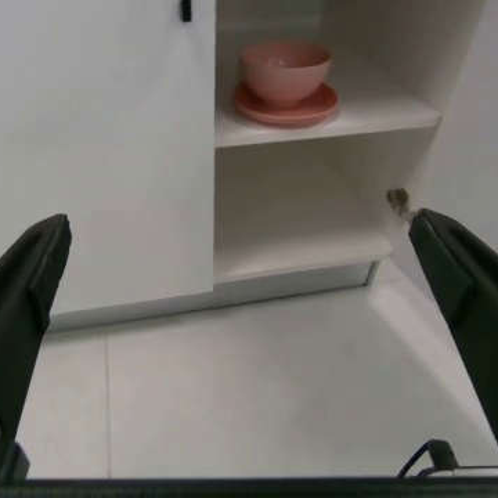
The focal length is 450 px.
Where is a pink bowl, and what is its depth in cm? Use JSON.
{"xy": [291, 56], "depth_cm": 76.2}
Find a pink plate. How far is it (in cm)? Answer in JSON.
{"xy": [316, 108], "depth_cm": 70.0}
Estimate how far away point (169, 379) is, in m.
0.821
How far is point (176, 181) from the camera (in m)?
0.681
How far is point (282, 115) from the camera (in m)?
0.688
